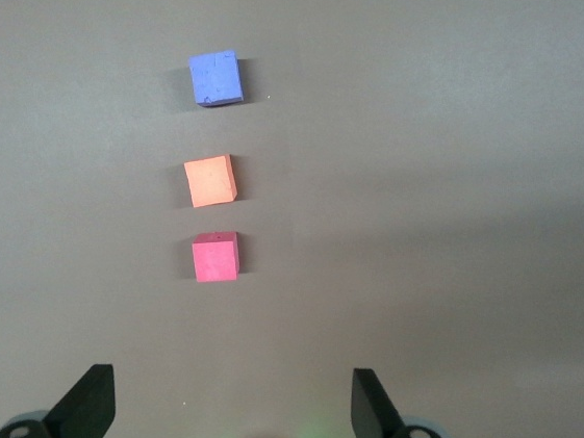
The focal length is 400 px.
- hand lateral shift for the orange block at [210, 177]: Left: 6cm.
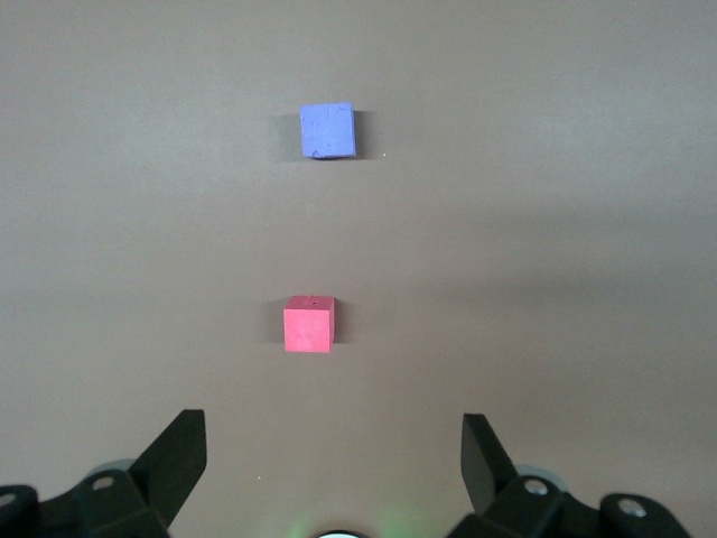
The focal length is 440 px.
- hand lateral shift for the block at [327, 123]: Left: 3cm.
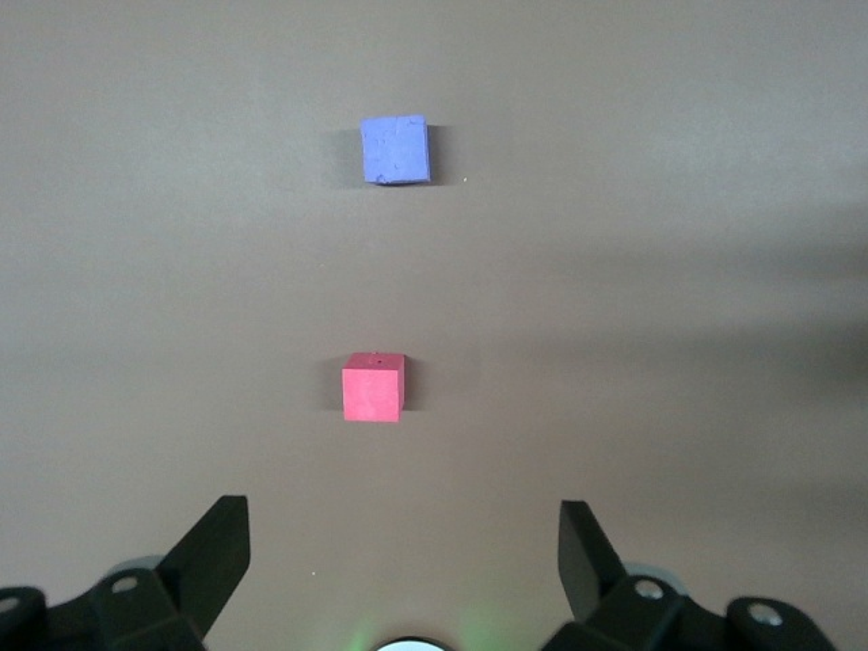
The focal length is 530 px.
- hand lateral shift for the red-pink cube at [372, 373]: Left: 6cm.
